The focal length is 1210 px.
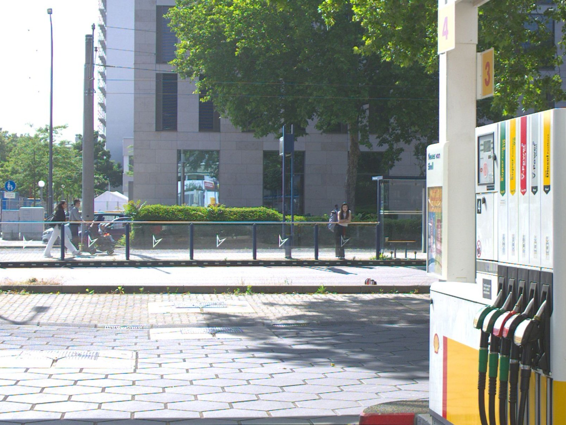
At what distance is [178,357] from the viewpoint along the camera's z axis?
12832mm

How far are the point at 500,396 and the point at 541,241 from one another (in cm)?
99

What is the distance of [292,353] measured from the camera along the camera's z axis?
13199 millimetres

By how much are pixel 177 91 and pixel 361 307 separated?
53443mm

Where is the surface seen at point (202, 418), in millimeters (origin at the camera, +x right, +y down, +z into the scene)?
(-588, 1489, 8832)

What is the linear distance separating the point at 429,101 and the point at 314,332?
41.2 m

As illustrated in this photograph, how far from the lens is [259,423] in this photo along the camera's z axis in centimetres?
860

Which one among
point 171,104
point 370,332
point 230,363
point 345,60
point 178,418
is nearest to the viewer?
point 178,418

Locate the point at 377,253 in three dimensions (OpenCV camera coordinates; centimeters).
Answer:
(290, 123, 3725)

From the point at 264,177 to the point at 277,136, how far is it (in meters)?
2.54

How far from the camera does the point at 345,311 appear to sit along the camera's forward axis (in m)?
18.0

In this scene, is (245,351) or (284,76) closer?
(245,351)

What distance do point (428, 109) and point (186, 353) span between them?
44.7 m

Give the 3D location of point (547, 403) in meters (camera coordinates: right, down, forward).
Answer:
(1.19, 0.86, 5.46)

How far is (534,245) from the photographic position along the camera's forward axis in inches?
224

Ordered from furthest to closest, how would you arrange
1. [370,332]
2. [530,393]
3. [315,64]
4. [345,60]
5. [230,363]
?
[345,60] > [315,64] > [370,332] > [230,363] > [530,393]

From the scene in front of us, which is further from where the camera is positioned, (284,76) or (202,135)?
(202,135)

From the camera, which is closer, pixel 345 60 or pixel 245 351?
pixel 245 351

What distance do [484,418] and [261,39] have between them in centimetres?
4788

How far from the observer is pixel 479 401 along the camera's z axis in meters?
6.67

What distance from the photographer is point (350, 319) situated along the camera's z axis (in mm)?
17042

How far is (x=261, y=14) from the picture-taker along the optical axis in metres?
53.3

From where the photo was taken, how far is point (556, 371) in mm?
5371
